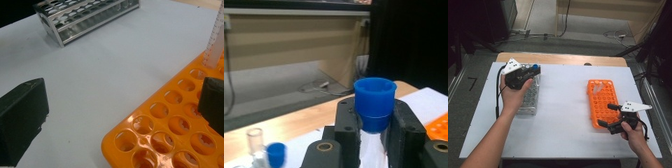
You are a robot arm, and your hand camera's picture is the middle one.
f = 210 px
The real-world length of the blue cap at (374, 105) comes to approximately 25 millimetres.
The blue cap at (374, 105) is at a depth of 87 millimetres.
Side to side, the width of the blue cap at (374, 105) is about 17 millimetres.
